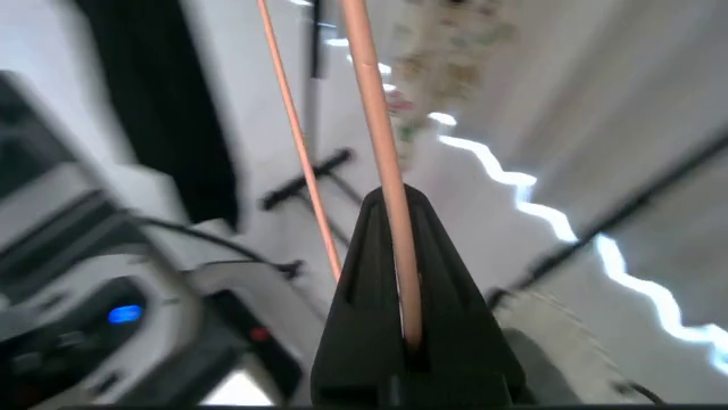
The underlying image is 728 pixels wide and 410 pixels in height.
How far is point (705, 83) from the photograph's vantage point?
33.68 inches

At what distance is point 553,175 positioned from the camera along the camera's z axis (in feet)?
4.318

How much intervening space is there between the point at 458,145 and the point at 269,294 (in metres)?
0.990

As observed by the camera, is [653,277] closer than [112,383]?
No

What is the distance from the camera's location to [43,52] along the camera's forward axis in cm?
139.6

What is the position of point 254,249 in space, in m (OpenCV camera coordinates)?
(-0.336, 0.143, 1.158)

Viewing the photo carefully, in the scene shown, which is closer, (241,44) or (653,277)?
(653,277)

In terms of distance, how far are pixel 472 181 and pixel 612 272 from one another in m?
0.579

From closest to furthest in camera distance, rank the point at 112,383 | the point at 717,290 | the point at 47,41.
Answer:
the point at 112,383 → the point at 717,290 → the point at 47,41

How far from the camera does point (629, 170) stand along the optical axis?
3.598 ft

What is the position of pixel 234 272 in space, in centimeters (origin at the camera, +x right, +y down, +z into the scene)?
(-29.1, 15.8, 84.6)

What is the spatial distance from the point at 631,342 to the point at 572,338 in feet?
2.211

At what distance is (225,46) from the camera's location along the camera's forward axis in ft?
5.276

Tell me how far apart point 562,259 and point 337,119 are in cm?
105.8

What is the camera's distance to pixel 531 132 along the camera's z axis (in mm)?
1300

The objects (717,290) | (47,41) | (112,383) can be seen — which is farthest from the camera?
(47,41)

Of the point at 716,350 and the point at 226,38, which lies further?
the point at 226,38

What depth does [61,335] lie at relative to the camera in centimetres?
35.8

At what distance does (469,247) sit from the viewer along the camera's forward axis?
127.1 cm

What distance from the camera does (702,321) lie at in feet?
3.908

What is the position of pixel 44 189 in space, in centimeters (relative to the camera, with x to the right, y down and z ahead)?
(-35.3, -1.6, 40.6)

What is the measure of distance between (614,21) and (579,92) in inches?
8.55

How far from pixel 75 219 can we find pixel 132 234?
0.058 meters
